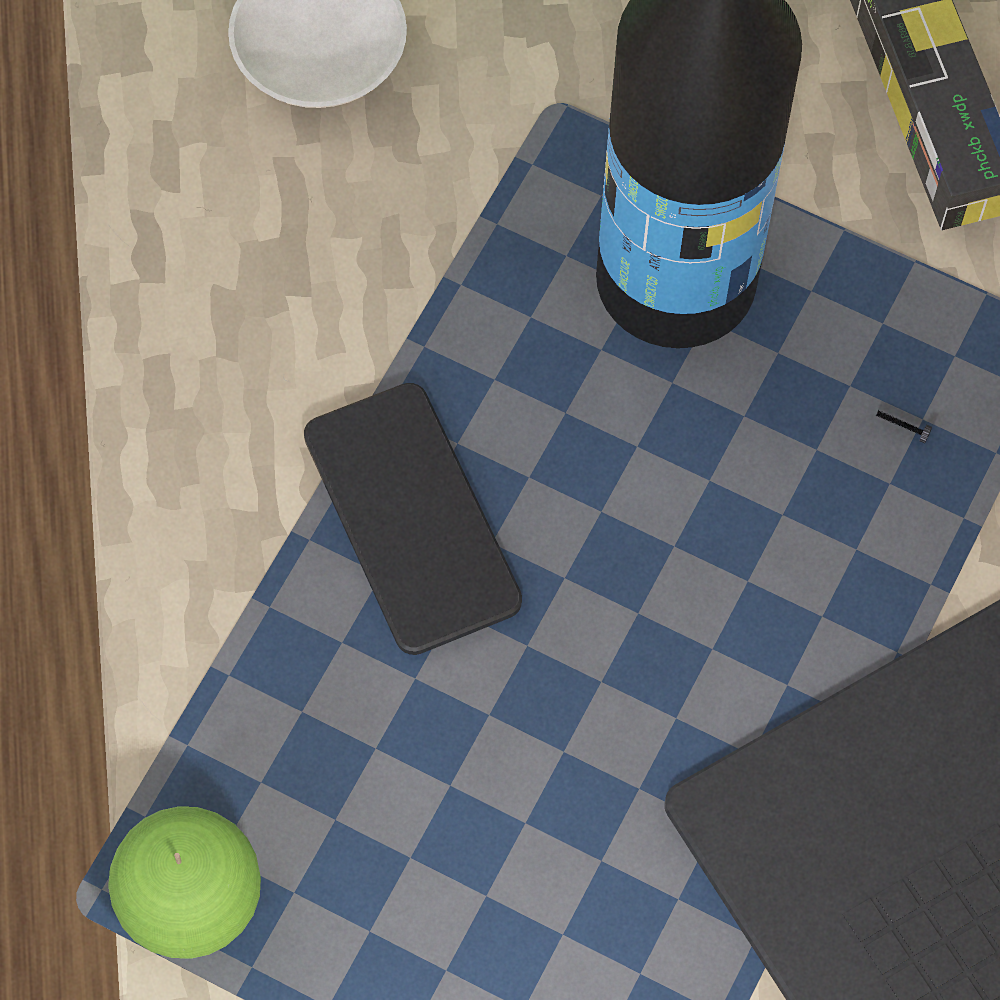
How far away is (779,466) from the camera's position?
1.566 m

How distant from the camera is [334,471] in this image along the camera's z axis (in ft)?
5.095

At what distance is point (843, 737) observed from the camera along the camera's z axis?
58.74 inches

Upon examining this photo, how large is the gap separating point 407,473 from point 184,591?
13.2 cm

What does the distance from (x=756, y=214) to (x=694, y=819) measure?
1.001 ft

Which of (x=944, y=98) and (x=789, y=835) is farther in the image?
(x=944, y=98)

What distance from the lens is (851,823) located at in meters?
1.473

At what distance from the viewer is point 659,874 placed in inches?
58.03

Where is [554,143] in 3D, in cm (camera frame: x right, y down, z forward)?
(3.0, -19.9, 164.6)

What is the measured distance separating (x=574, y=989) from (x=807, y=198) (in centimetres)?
46.6

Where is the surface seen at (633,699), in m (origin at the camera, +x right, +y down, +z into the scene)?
(0.068, 0.102, 1.512)

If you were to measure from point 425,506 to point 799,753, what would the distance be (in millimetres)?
234

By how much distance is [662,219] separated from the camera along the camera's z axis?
147.3 cm

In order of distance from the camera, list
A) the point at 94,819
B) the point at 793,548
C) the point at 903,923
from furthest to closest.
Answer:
the point at 94,819 > the point at 793,548 > the point at 903,923

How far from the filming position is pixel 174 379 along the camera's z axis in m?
1.584

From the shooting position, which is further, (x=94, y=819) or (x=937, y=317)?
(x=94, y=819)

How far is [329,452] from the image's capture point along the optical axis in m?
1.557
